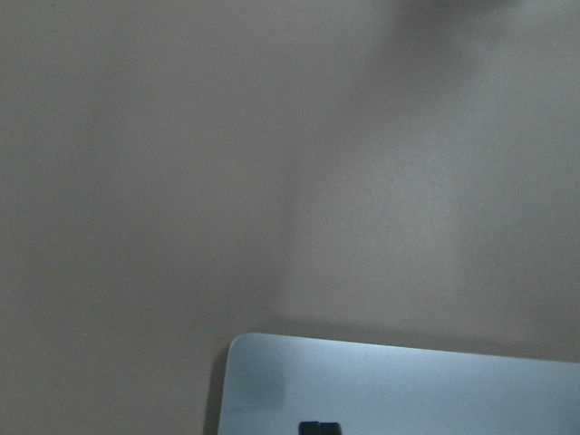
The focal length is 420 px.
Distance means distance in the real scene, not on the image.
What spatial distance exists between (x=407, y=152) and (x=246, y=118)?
94 millimetres

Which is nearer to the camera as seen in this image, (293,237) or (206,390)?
(206,390)

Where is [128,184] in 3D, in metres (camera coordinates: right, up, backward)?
(-0.083, 0.018, -0.217)

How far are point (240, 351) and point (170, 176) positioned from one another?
0.316 feet

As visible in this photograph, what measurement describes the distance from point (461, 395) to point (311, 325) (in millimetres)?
78

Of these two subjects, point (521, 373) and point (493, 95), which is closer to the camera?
point (521, 373)

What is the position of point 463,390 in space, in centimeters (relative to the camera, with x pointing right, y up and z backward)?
(8.2, -8.1, -20.0)

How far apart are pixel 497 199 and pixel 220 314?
0.548ft

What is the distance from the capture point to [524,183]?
24.8cm

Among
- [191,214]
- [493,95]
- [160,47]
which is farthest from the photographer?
[493,95]

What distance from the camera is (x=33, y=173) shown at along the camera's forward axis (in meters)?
0.212

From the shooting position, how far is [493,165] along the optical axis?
24.9 cm

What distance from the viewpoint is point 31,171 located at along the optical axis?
21.2 cm

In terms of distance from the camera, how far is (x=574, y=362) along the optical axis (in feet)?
0.715

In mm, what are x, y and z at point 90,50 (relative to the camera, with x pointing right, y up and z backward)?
(-113, 95, -236)

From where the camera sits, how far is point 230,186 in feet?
0.734

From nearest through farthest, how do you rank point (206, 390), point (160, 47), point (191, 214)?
point (206, 390) < point (191, 214) < point (160, 47)

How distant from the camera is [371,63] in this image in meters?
0.258

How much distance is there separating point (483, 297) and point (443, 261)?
0.028m

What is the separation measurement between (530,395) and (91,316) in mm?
213

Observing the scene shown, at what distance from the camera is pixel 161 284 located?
205mm

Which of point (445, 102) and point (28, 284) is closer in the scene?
point (28, 284)

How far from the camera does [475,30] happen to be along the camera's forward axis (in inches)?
10.89
